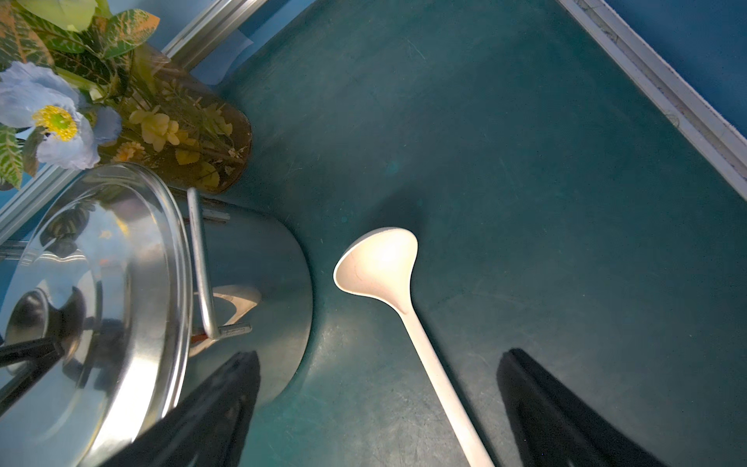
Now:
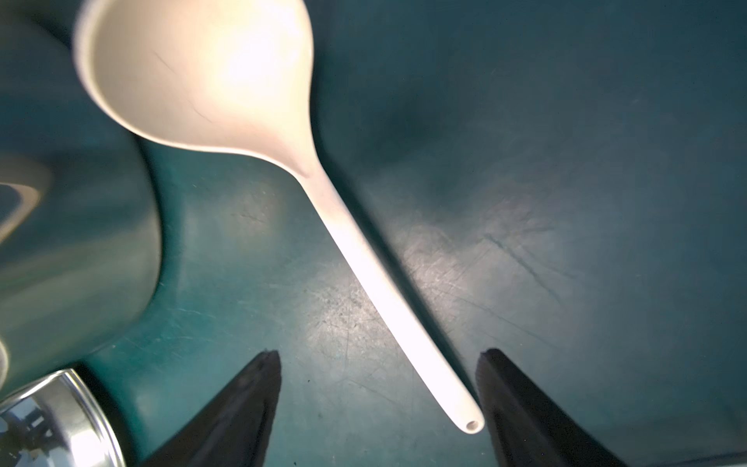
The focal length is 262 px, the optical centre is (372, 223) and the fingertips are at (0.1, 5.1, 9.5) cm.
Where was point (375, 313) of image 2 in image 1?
[439, 415]
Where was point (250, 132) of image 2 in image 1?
[382, 291]
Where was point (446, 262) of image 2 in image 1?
[487, 381]
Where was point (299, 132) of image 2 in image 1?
[403, 290]
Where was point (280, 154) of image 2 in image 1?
[392, 300]
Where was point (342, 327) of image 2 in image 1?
[415, 425]
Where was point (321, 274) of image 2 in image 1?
[404, 379]
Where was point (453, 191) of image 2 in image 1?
[489, 333]
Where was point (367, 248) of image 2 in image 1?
[437, 362]
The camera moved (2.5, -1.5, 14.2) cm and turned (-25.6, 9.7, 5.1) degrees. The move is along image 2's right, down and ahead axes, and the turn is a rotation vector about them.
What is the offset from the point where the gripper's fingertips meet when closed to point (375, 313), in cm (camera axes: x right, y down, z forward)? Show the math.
Same point in image 1: (439, 415)
Lens distortion: small, but non-square pixels can throw off triangulation
Depth by eye ≈ 17.8 cm
Right of the camera ≈ 0.2 cm
Down from the camera ≈ 5.7 cm
From the fingertips = (right, down, depth) − fingertips = (0.2, 5.7, 17.8) − (0.1, 5.1, 9.5) = (0.1, 0.6, 8.3) cm
Between the fingers? no
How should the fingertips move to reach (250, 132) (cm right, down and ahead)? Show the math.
Same point in image 1: (382, 291)
Lens distortion: small
With the camera's turn undone = (382, 291) rotated by (25.6, -9.7, -5.1) degrees = (338, 173)
Parallax in x = 338 − 250 = 88 px
Pixels from centre = 338 − 372 = -34 px
Depth = (focal length × move right − pixels from centre × move ahead) ÷ parallax = (262 × 2.5 − (-34) × 14.2) ÷ 88 = (655 − (-482.8)) ÷ 88 = 1137.8 ÷ 88 = 12.9 cm
Right of the camera ≈ -6.1 cm
Down from the camera ≈ -4.2 cm
From the fingertips = (right, down, depth) − fingertips = (-6.1, -4.2, 12.9) − (0.1, 5.1, 9.5) = (-6.2, -9.3, 3.4) cm
Between the fingers? no
